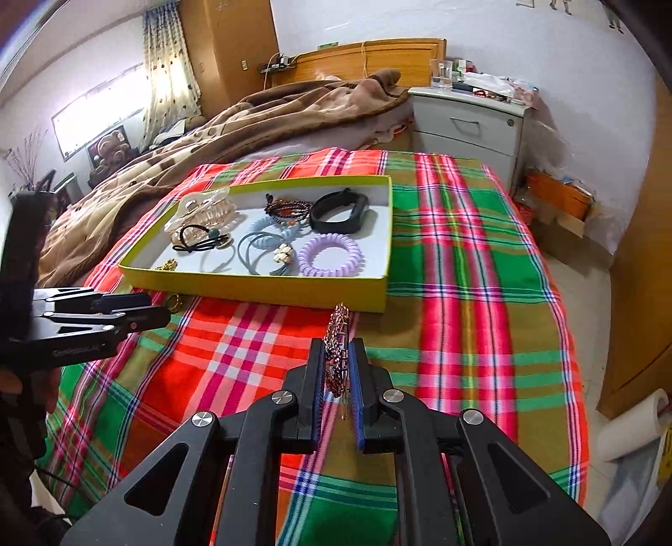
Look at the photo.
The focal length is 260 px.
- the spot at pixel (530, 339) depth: 0.14 m
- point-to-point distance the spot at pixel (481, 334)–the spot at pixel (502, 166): 0.78 m
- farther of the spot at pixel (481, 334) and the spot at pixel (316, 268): the spot at pixel (316, 268)
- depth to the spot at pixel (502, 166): 0.64 m
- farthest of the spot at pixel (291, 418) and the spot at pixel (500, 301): the spot at pixel (500, 301)
